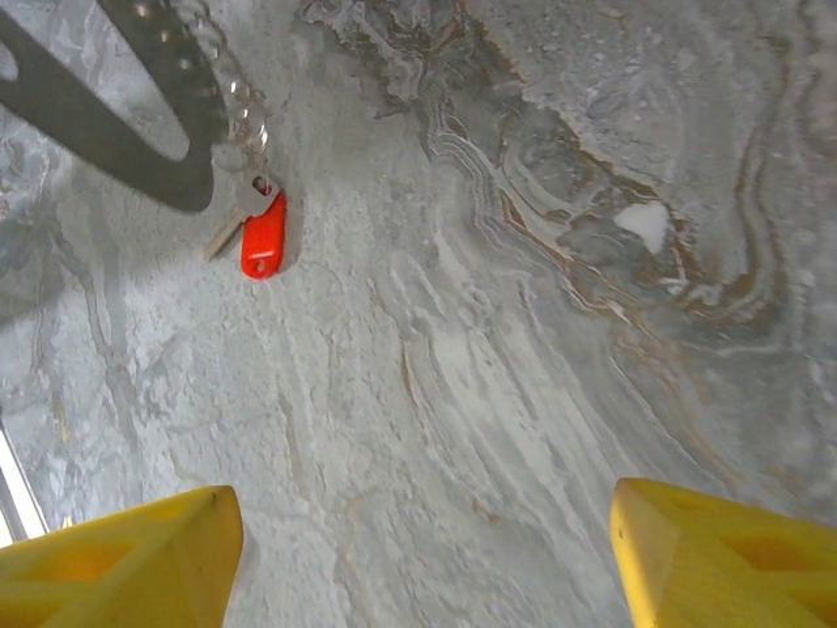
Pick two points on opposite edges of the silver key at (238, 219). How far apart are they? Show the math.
True size: about 5.0 cm
Opposite edges: (210, 260), (268, 177)
Apparent size = sqrt((268 - 210)^2 + (260 - 177)^2) = 101 px
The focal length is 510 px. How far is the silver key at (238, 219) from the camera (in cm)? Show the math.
Depth = focal length * true size / apparent size = 510 * 5.0 / 101 = 25.2 cm
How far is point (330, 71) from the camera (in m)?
0.27
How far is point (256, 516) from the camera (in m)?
0.21
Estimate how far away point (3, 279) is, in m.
0.30
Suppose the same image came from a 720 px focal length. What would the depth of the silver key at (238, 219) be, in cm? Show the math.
Depth = focal length * true size / apparent size = 720 * 5.0 / 101 = 35.6 cm
